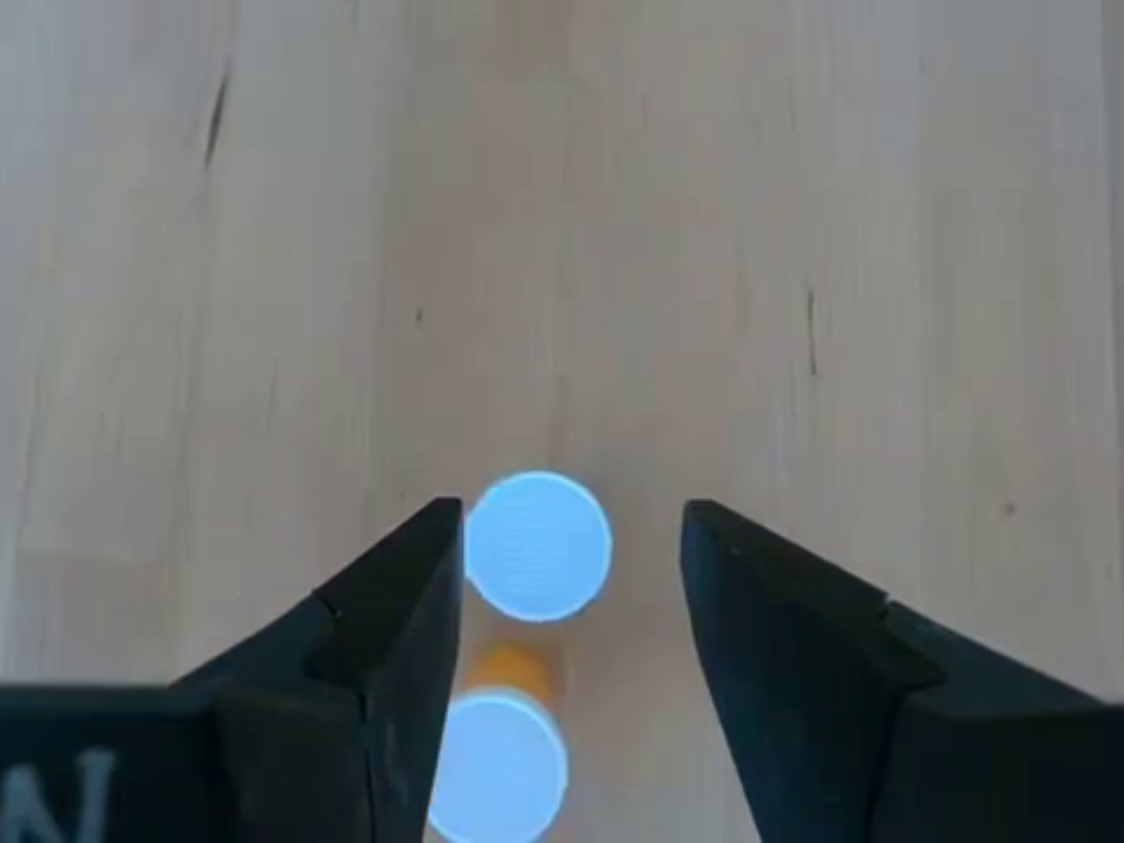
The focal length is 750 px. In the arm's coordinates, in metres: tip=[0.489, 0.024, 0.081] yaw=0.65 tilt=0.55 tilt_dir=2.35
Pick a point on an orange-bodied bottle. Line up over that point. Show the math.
Orange-bodied bottle: at (504, 748)
Going straight down, the gripper lands at: (570, 543)
Offset right in the image ≈ -0.012 m
Offset up in the image ≈ -0.034 m
Image right, in the arm's axes = (cos(yaw), sin(yaw)) = (cos(0.65), sin(0.65)) = (0.796, 0.605)
Image up, in the arm's axes = (-sin(yaw), cos(yaw)) = (-0.605, 0.796)
Move = offset right × image right + offset up × image up = -0.012 × (0.796, 0.605) + (-0.034) × (-0.605, 0.796) = (0.011, -0.034) m
Goal = tip + move = (0.489, 0.024) + (0.011, -0.034) = (0.500, -0.010) m
Distance to move = √(0.011² + (-0.034)²) = 0.036 m
Already lined up (within 0.02 m)? 0.036 ≥ 0.02, so no
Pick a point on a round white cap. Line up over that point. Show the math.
Round white cap: at (539, 546)
Going straight down, the gripper lands at: (570, 543)
Offset right in the image ≈ -0.006 m
Offset up in the image ≈ -0.001 m
Image right, in the arm's axes = (cos(yaw), sin(yaw)) = (cos(0.65), sin(0.65)) = (0.796, 0.605)
Image up, in the arm's axes = (-sin(yaw), cos(yaw)) = (-0.605, 0.796)
Move = offset right × image right + offset up × image up = -0.006 × (0.796, 0.605) + (-0.001) × (-0.605, 0.796) = (-0.004, -0.004) m
Goal = tip + move = (0.489, 0.024) + (-0.004, -0.004) = (0.485, 0.020) m
Distance to move = √((-0.004)² + (-0.004)²) = 0.006 m
Already lined up (within 0.02 m)? 0.006 < 0.02, so yes
